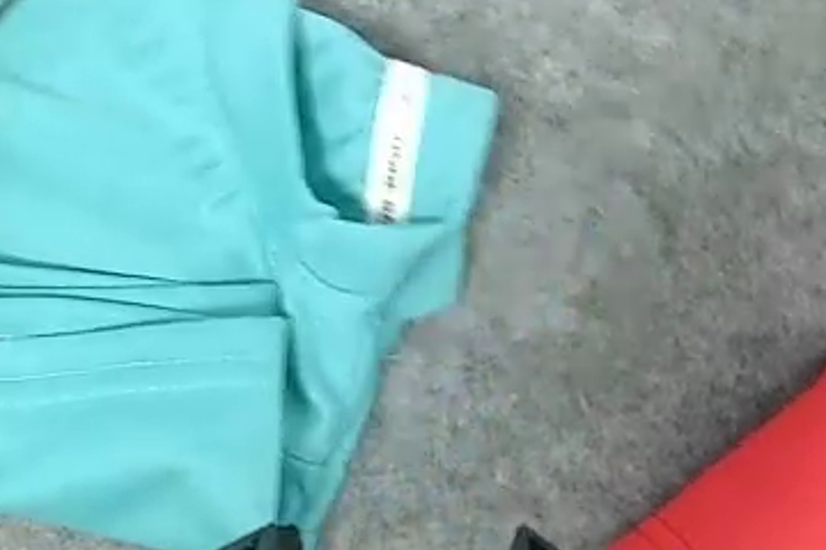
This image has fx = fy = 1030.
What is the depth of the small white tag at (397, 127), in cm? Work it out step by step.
Actual size ≈ 3.9 cm
Opposite edges: (384, 224), (407, 65)
Size in the image = √((407 - 384)² + (224 - 65)²) = 161 px
Depth = focal length · actual size / size in the image = 1030 · 3.9 / 161 = 25.0 cm
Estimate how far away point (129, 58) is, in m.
0.255
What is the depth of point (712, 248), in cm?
29.1
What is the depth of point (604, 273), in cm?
28.7
